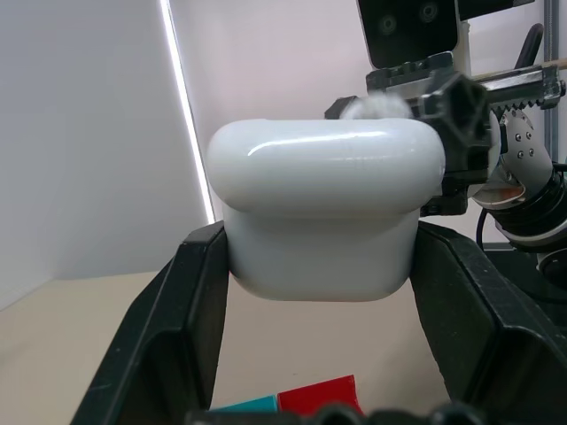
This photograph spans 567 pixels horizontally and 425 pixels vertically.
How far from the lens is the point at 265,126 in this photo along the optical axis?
0.08 meters

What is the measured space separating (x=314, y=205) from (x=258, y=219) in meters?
0.02

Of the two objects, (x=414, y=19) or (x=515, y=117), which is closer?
(x=414, y=19)

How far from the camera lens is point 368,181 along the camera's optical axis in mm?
71

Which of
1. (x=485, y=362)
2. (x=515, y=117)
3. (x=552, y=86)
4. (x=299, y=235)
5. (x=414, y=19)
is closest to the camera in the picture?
(x=485, y=362)

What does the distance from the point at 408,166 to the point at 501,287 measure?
28mm

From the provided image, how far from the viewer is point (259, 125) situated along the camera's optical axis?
78 millimetres

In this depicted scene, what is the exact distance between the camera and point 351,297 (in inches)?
3.67

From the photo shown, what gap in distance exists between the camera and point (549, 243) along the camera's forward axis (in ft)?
0.90

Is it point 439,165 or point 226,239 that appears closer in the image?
point 439,165

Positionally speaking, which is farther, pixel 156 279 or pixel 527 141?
pixel 527 141

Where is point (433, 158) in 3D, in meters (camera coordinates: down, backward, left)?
(-0.012, -0.071, -0.031)

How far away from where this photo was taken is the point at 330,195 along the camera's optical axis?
73 millimetres

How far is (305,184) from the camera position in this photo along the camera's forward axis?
0.07 m

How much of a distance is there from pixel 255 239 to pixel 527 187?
248 mm

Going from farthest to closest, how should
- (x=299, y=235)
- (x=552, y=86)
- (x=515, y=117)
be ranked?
(x=515, y=117) → (x=552, y=86) → (x=299, y=235)

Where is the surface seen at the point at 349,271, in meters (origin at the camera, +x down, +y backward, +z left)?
(0.014, -0.089, -0.017)

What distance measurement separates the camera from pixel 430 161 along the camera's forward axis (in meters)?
0.07

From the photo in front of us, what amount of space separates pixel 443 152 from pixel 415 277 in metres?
0.04

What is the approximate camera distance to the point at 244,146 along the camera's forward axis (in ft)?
0.24

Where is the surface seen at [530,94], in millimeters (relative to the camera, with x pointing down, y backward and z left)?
(-41, -118, -85)

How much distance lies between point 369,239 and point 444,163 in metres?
0.02

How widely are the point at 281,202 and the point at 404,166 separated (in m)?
0.03
